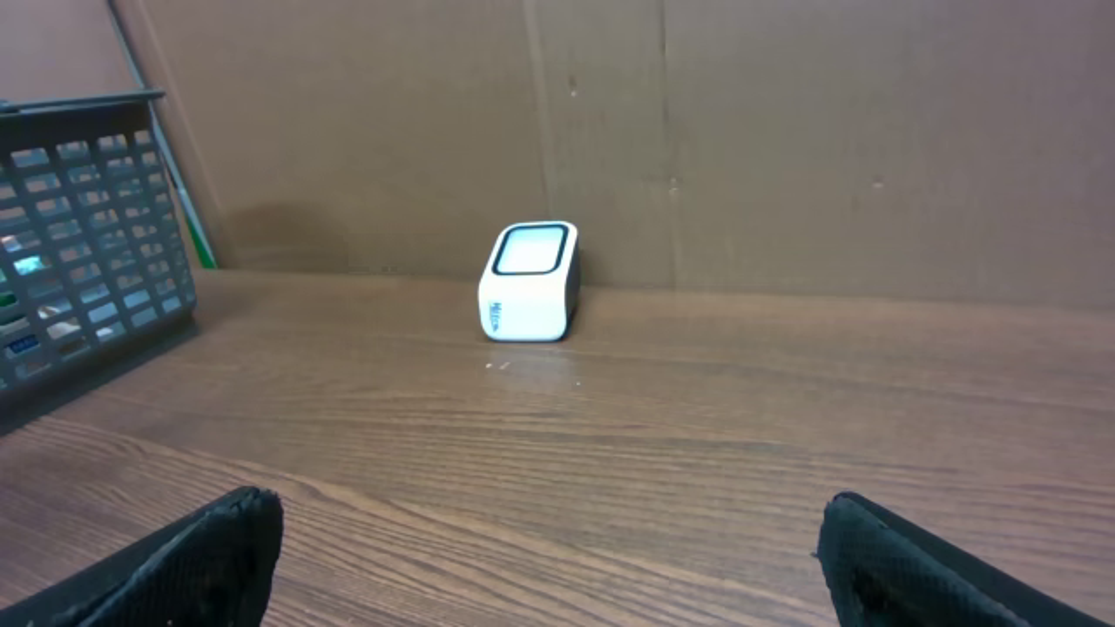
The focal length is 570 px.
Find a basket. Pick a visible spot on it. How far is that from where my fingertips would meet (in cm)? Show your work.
Where the fingertips would meet: at (550, 519), depth ≈ 9.5 cm
Basket: at (94, 267), depth ≈ 57.0 cm
Ahead = object depth - fingertip depth = 57.0 - 9.5 = 47.5 cm
Right of the fingertips ≈ -46.6 cm
Down from the fingertips ≈ -8.0 cm
Straight-line distance = √(ahead² + right² + down²) = √(47.5² + (-46.6)² + (-8.0)²) = 67.0 cm
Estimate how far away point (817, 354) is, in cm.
48.0
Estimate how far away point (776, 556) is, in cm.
30.3
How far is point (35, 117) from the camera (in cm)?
50.7
